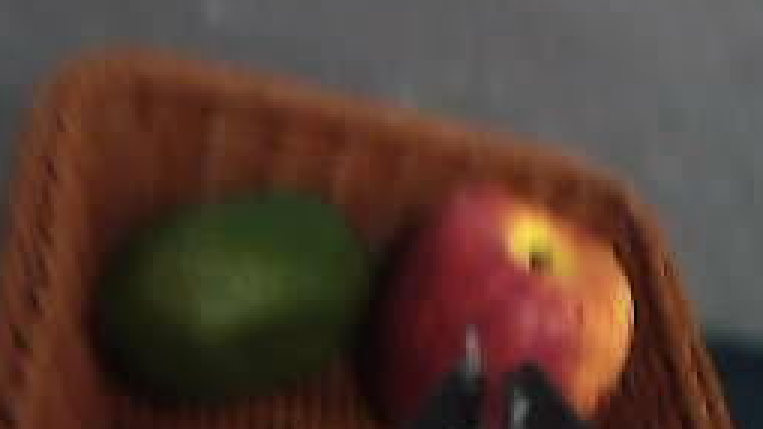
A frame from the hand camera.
(1) With the apple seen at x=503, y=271 as reference, answer right or left: where is the avocado in the image?
Solution: left
(2) Do you think the avocado is too wide for the gripper fingers if they open to 30 millimeters?
Solution: yep
